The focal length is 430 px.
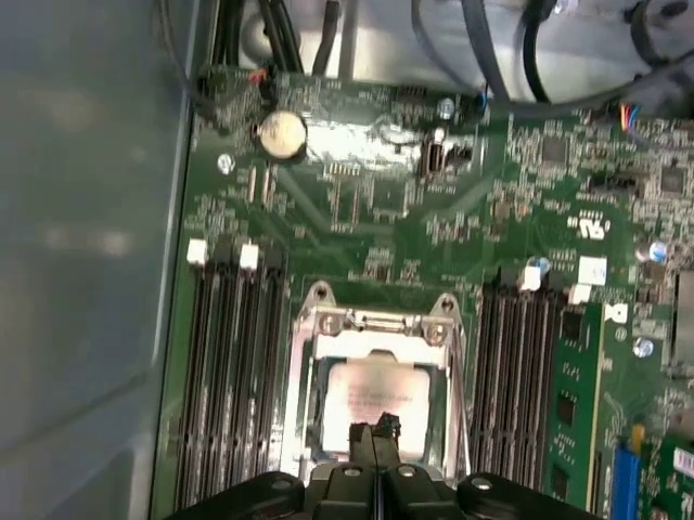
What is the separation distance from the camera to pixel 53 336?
0.108 meters

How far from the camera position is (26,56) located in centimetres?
9.0

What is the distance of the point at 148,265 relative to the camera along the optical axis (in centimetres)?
16.3

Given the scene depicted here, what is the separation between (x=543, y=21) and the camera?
204 mm

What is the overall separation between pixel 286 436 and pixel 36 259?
12.1 cm

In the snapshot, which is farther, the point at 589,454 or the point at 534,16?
the point at 534,16

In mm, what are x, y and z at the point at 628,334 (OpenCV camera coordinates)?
(130, 31, 195)

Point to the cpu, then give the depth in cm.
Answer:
(352, 393), 17.9 cm

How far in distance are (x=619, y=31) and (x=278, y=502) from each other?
259 mm

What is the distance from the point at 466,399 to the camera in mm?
188

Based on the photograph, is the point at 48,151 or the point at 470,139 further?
the point at 470,139

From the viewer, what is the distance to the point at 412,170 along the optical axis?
192 mm

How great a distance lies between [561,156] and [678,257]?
73mm

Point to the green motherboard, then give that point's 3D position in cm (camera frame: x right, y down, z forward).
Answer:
(434, 217), at (4.0, -2.2, 19.2)

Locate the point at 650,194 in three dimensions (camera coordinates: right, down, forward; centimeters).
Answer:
(14.2, -3.3, 19.8)

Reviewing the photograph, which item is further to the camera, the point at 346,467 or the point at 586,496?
the point at 586,496

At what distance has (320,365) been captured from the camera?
183 mm

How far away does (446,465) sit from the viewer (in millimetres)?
187

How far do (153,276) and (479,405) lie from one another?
0.484 feet
